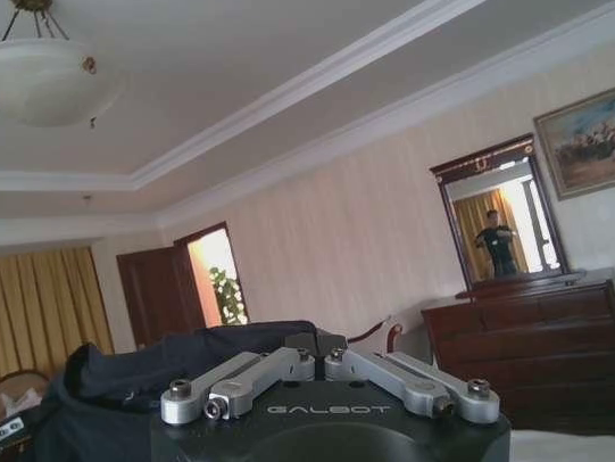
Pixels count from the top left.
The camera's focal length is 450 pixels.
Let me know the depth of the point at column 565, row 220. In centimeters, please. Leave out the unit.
307.1

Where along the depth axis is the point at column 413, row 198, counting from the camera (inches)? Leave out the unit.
144.3

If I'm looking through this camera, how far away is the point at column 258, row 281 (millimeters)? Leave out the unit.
4675

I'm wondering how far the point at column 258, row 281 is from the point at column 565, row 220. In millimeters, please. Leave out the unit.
2842

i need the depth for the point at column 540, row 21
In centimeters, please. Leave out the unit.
281.9

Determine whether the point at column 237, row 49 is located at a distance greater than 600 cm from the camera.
no

